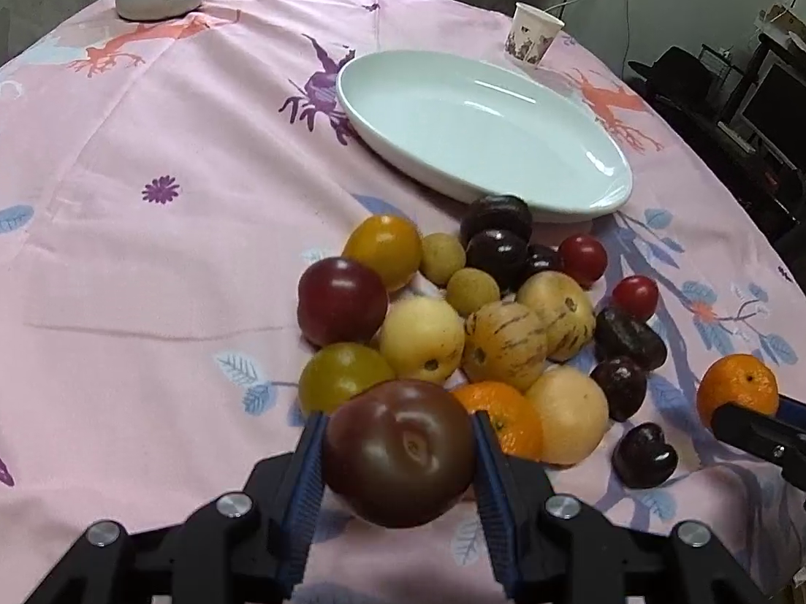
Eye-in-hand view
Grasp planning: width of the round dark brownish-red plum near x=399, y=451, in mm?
about 36 millimeters
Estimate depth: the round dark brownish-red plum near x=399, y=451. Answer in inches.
about 3.8 inches
